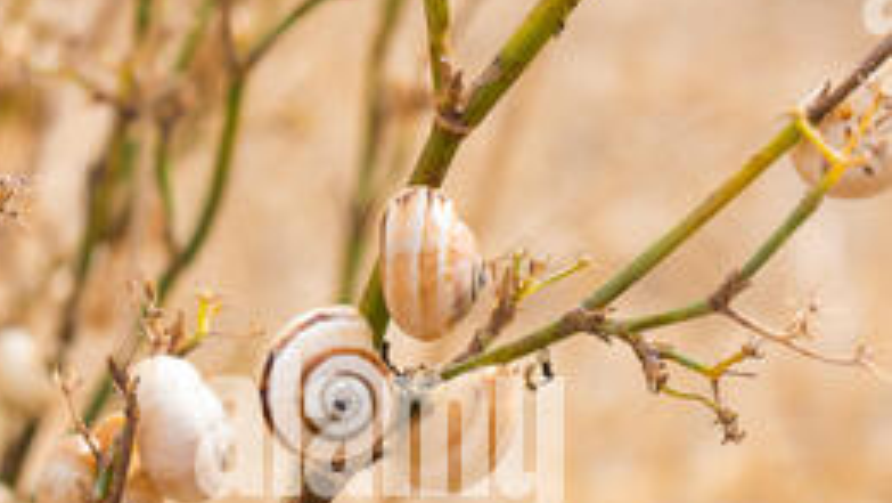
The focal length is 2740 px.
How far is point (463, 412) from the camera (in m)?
0.28
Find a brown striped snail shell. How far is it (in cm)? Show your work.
Position in the image: (329, 388)
Opposite edges: (316, 309), (340, 470)
Span in the image = sqrt((340 - 316)^2 + (470 - 309)^2) = 163 px
Actual span: about 1.6 cm
Depth = focal length * actual span / span in the image = 2740 * 1.6 / 163 = 26.9 cm
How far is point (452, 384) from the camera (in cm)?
27.4
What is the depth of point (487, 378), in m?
0.28
